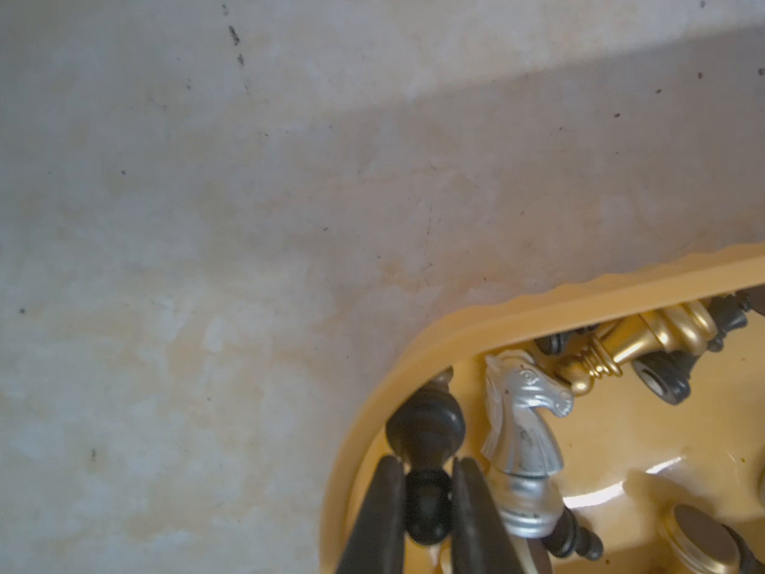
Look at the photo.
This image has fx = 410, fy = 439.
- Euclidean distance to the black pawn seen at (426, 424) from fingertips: 9 millimetres.
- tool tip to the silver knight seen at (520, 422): 57 millimetres.
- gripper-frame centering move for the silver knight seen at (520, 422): Right: 36 millimetres, down: 28 millimetres.
